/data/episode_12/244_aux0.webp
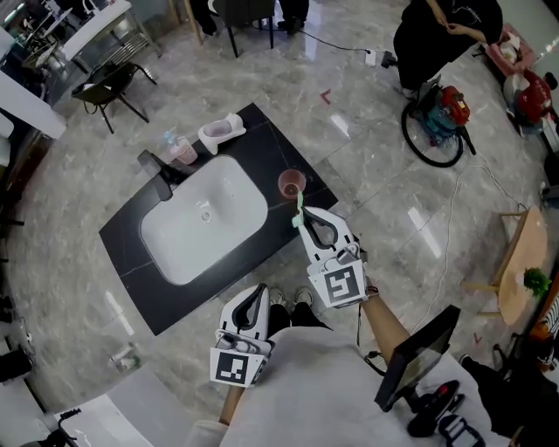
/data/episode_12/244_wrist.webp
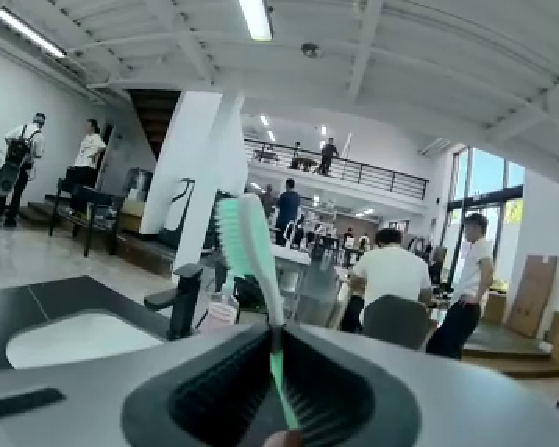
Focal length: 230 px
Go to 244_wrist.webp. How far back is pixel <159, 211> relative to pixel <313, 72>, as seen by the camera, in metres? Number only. 0.7
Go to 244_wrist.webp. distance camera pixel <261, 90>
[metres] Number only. 2.5
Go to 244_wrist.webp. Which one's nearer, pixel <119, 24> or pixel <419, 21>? pixel <419, 21>
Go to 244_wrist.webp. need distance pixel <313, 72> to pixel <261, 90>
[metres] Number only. 0.6
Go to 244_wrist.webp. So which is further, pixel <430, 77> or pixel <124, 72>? pixel <124, 72>
